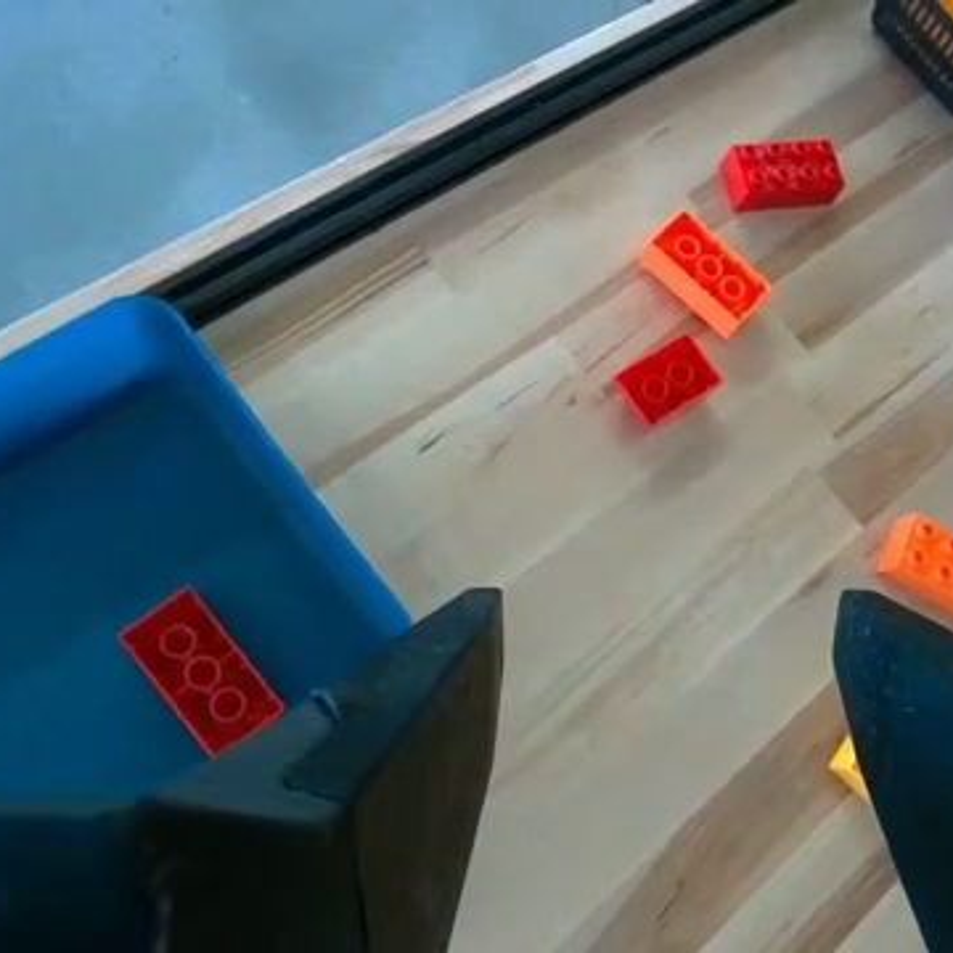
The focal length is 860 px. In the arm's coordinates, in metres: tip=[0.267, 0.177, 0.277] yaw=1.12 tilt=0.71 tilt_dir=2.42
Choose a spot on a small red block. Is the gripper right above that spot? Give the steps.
Small red block: pixel (210, 684)
Where the gripper would land: (489, 734)
Offset right in the picture ≈ -0.112 m
Offset up in the picture ≈ 0.017 m
Picture right, in the arm's axes = (cos(yaw), sin(yaw)) = (cos(1.12), sin(1.12)) = (0.436, 0.900)
Picture up, in the arm's axes = (-sin(yaw), cos(yaw)) = (-0.900, 0.436)
Move = offset right × picture right + offset up × picture up = -0.112 × (0.436, 0.900) + 0.017 × (-0.900, 0.436) = (-0.064, -0.093) m
Goal = tip + move = (0.267, 0.177) + (-0.064, -0.093) = (0.203, 0.084) m
Length of the move = √((-0.064)² + (-0.093)²) = 0.113 m
Lined up (within 0.02 m)? 0.113 ≥ 0.02, so no
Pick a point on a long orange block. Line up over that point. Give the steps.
Long orange block: pixel (933, 565)
Where the gripper would land: (489, 734)
Offset right in the picture ≈ 0.217 m
Offset up in the picture ≈ 0.082 m
Picture right, in the arm's axes = (cos(yaw), sin(yaw)) = (cos(1.12), sin(1.12)) = (0.436, 0.900)
Picture up, in the arm's axes = (-sin(yaw), cos(yaw)) = (-0.900, 0.436)
Move = offset right × picture right + offset up × picture up = 0.217 × (0.436, 0.900) + 0.082 × (-0.900, 0.436) = (0.021, 0.231) m
Goal = tip + move = (0.267, 0.177) + (0.021, 0.231) = (0.288, 0.408) m
Length of the move = √(0.021² + 0.231²) = 0.232 m
Lined up before moving (within 0.02 m)? 0.232 ≥ 0.02, so no
